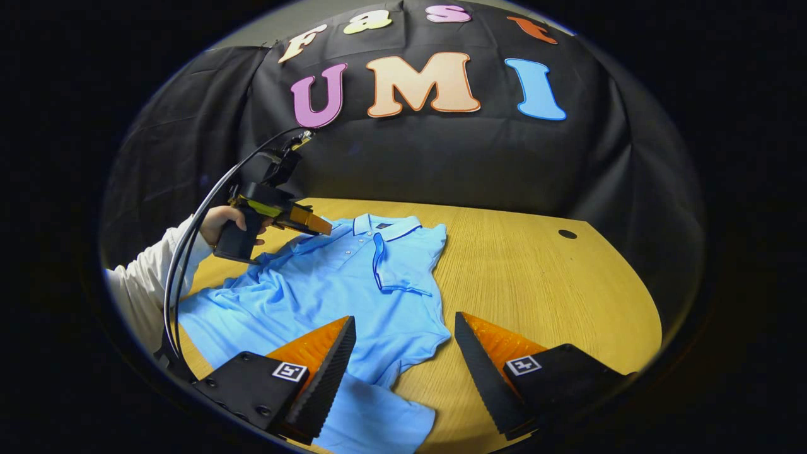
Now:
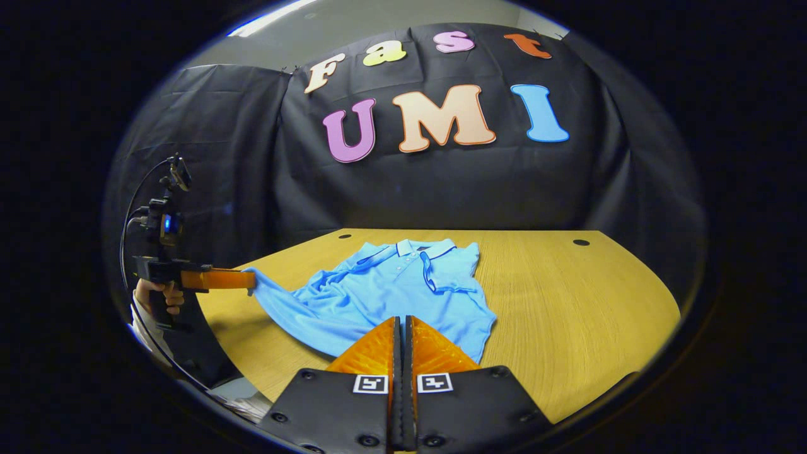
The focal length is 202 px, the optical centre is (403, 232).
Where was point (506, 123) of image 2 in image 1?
[495, 94]
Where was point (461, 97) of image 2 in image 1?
[445, 63]
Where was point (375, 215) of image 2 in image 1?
[338, 186]
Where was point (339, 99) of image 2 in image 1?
[311, 65]
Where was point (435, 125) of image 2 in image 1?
[411, 89]
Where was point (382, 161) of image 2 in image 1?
[348, 127]
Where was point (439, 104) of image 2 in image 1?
[418, 69]
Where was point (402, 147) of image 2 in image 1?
[371, 112]
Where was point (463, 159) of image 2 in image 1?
[440, 127]
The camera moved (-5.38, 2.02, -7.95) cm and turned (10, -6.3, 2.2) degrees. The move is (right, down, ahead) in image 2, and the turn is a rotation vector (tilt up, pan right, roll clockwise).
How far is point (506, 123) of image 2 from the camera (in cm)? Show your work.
Same point in image 1: (495, 94)
Lens distortion: too large to triangulate
Estimated depth ≈ 55.5 cm
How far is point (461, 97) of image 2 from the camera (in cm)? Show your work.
Same point in image 1: (445, 63)
Lens distortion: too large to triangulate
Estimated depth ≈ 57.7 cm
